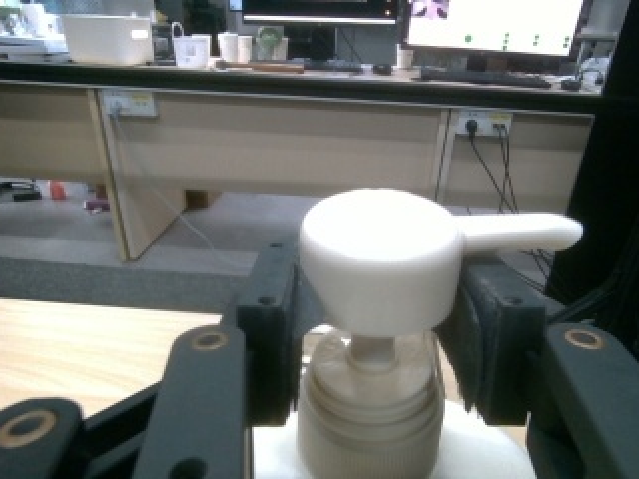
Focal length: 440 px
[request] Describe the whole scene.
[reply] A dark gripper has its jaws on either side of the white head of a pump bottle, near a light wooden surface. Behind it is a long desk with monitors, keyboards, cups and a white container. Cables hang from power sockets on the desk's front panel.
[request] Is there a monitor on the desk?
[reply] Yes, there is a monitor on the desk.
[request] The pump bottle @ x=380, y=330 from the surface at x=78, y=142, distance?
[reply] 1.75 m
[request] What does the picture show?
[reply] It shows a dark gripper around the head of a white pump bottle, with an office desk in the background.
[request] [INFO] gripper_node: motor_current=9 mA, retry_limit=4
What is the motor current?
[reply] 9 mA
